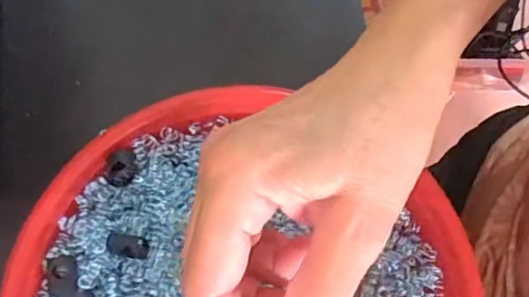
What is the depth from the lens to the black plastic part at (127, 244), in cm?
27.7
